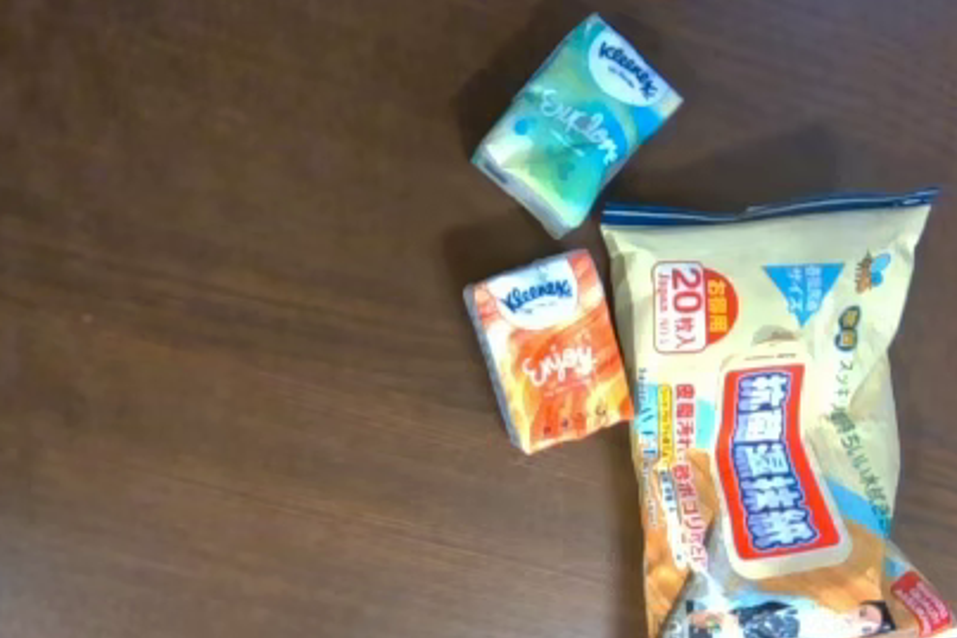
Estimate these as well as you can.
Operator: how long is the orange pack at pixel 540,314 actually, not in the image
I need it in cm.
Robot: 7.5 cm
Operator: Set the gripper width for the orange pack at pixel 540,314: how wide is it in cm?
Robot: 5.3 cm
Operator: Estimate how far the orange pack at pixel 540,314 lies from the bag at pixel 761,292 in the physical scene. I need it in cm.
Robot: 9.4 cm
